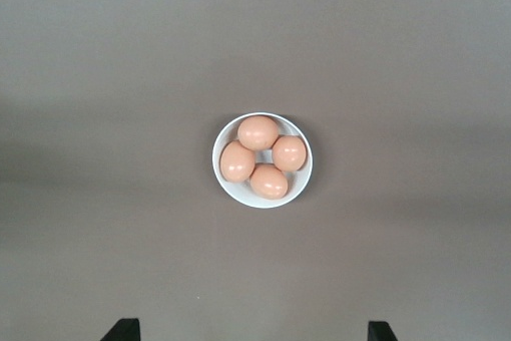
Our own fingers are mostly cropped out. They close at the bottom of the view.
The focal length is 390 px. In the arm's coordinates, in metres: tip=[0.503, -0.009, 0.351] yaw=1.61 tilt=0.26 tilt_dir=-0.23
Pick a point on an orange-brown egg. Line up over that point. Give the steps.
Orange-brown egg: at (268, 182)
Going straight down, the gripper lands at: (289, 144)
Gap right in the picture ≈ -0.026 m
Gap up in the picture ≈ -0.045 m
Picture right, in the arm's axes = (cos(yaw), sin(yaw)) = (cos(1.61), sin(1.61)) = (-0.039, 0.999)
Picture up, in the arm's axes = (-sin(yaw), cos(yaw)) = (-0.999, -0.039)
Move = gap right * picture right + gap up * picture up = -0.026 * (-0.039, 0.999) + (-0.045) * (-0.999, -0.039) = (0.046, -0.024) m
New position = tip + move = (0.503, -0.009) + (0.046, -0.024) = (0.549, -0.033) m
Length of the move = sqrt(0.046^2 + (-0.024)^2) = 0.052 m
Lined up before the move (within 0.02 m)? 0.052 >= 0.02, so no
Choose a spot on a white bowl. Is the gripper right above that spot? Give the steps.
White bowl: at (241, 192)
Going straight down, the gripper lands at: (289, 144)
Gap right in the picture ≈ -0.060 m
Gap up in the picture ≈ -0.063 m
Picture right, in the arm's axes = (cos(yaw), sin(yaw)) = (cos(1.61), sin(1.61)) = (-0.039, 0.999)
Picture up, in the arm's axes = (-sin(yaw), cos(yaw)) = (-0.999, -0.039)
Move = gap right * picture right + gap up * picture up = -0.060 * (-0.039, 0.999) + (-0.063) * (-0.999, -0.039) = (0.065, -0.057) m
New position = tip + move = (0.503, -0.009) + (0.065, -0.057) = (0.568, -0.066) m
Length of the move = sqrt(0.065^2 + (-0.057)^2) = 0.086 m
Lined up (within 0.02 m)? 0.086 >= 0.02, so no
